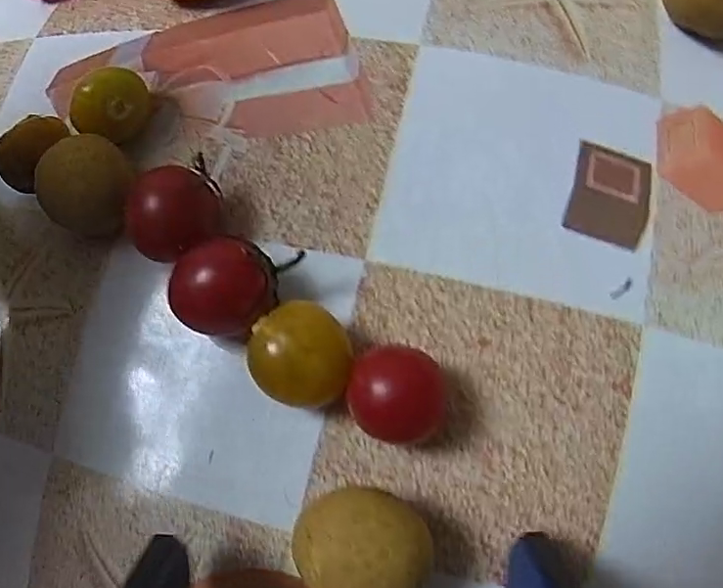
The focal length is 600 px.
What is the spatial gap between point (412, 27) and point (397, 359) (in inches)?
3.85

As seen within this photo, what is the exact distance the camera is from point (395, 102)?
151 mm

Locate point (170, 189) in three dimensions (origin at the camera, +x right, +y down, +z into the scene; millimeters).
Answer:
(-42, -24, 129)

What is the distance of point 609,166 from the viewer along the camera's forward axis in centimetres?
14.0

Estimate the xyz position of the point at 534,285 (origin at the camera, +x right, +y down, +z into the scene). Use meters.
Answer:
(0.039, -0.003, 0.133)

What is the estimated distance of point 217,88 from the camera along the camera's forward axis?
6.27 inches

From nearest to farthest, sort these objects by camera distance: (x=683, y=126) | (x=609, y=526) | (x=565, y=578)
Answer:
(x=565, y=578) < (x=609, y=526) < (x=683, y=126)

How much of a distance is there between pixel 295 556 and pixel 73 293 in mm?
92

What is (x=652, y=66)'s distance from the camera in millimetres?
147

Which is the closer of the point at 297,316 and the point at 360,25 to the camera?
the point at 297,316

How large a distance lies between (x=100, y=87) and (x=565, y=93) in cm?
12.0

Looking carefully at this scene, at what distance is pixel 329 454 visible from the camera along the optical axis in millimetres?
128

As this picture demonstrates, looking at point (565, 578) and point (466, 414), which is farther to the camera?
point (466, 414)

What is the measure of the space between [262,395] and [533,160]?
0.282 feet

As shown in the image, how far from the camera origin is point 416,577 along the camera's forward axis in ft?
0.33

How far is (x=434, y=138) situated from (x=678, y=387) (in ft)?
0.27

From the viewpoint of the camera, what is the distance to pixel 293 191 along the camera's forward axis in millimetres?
147

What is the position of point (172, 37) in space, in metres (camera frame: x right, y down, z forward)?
(-0.056, -0.081, 0.168)

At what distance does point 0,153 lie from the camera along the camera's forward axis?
0.14 metres

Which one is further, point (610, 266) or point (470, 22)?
point (470, 22)

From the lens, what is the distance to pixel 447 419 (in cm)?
12.7

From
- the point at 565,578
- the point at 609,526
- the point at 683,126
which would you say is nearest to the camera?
the point at 565,578
